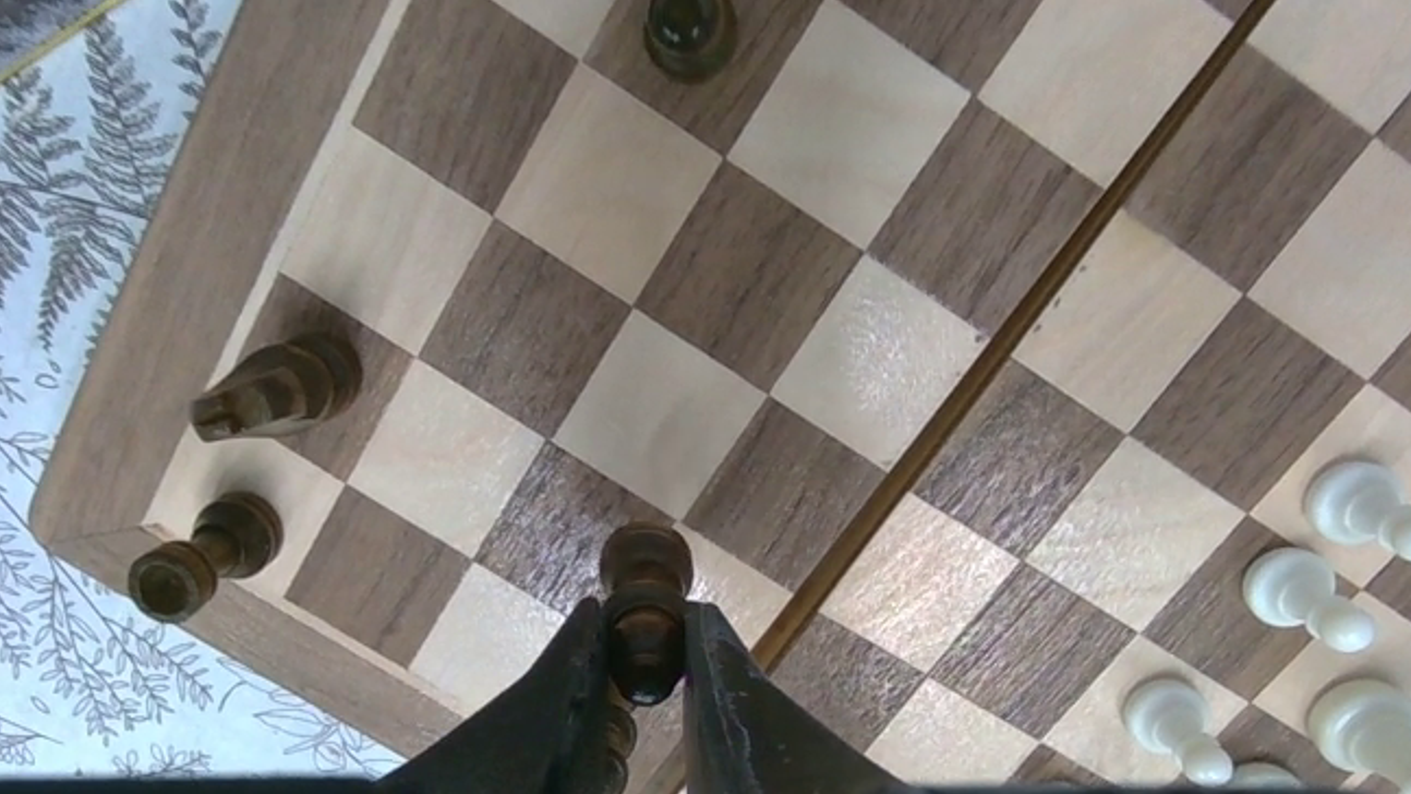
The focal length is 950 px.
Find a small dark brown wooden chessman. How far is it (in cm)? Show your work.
Pixel: (238, 535)
Edge pixels: (135, 603), (275, 510)
Span in the image = sqrt((275 - 135)**2 + (603 - 510)**2) = 168 px
Real span ~ 3.3 cm
Distance = focal length * real span / span in the image = 950 * 3.3 / 168 = 18.7 cm
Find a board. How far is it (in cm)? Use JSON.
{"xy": [668, 284], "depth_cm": 17.2}
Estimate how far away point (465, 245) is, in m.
0.172
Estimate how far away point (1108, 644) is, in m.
0.191
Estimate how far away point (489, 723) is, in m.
0.093
